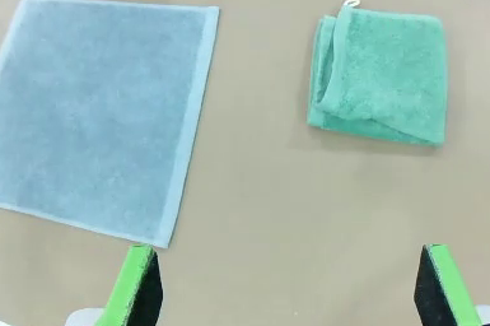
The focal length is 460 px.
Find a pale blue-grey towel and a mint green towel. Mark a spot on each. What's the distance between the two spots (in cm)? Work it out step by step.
Pale blue-grey towel: at (91, 111), depth ≈ 60.1 cm
Mint green towel: at (381, 73), depth ≈ 56.9 cm
Gap in the image plane ≈ 39.0 cm
Depth gap = 60.1 - 56.9 = 3.2 cm
Straight-line distance = √(gap in the image plane² + depth gap²) = √(39.0² + 3.2²) = 39.1 cm
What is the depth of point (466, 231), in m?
0.53
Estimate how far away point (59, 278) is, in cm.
53.0
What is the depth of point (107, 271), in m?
0.53
